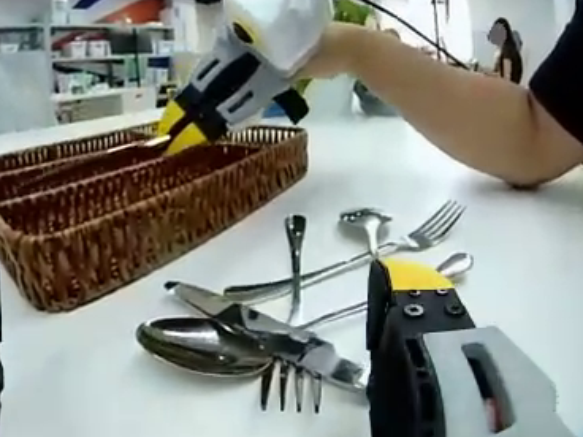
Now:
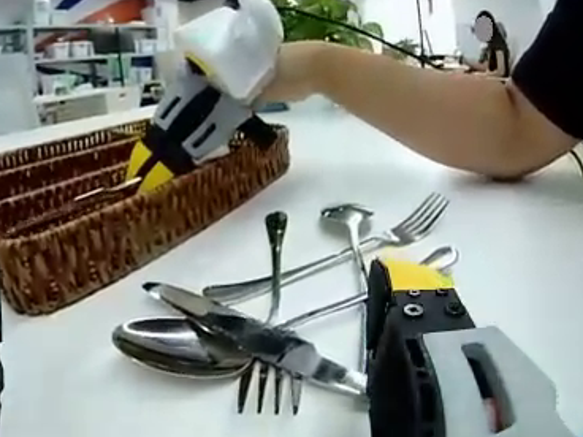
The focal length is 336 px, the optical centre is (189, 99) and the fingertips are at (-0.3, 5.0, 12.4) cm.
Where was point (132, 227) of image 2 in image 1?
[154, 225]
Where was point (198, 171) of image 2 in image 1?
[220, 172]
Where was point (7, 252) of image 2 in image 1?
[30, 248]
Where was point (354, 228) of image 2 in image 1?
[372, 233]
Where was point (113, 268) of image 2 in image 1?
[134, 266]
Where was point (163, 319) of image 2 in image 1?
[185, 317]
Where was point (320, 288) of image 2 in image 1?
[340, 291]
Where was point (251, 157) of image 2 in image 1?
[271, 159]
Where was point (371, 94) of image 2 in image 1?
[401, 84]
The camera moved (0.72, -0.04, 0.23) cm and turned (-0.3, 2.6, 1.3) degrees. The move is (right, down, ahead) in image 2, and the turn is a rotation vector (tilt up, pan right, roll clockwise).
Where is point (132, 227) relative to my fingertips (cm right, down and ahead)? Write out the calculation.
Match in image 1: (154, 225)
Lens distortion: small
Corrected for the turn = (154, 225) rotated by (0.3, -2.6, -1.3) degrees = (141, 225)
Parallax in x = 141 - 132 = 9 px, too small to triangulate
Depth by eye: about 21.0 cm
Right of the camera: about -3.8 cm
Down from the camera: about 8.5 cm
From the fingertips = (right, down, depth) - fingertips = (-3.8, 8.5, 21.0) - (-0.3, 5.0, 12.4) = (-3.5, 3.5, 8.6) cm
Would closing now pinch that exact spot? no
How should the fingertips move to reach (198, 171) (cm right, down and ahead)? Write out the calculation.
Match in image 1: (220, 172)
Lens distortion: small
Corrected for the turn = (220, 172) rotated by (0.3, -2.6, -1.3) degrees = (206, 169)
Parallax in x = 206 - 198 = 8 px, too small to triangulate
Depth by eye: about 26.5 cm
Right of the camera: about 0.8 cm
Down from the camera: about 5.8 cm
From the fingertips = (right, down, depth) - fingertips = (0.8, 5.8, 26.5) - (-0.3, 5.0, 12.4) = (1.1, 0.8, 14.1) cm
Would closing now pinch that exact spot? no
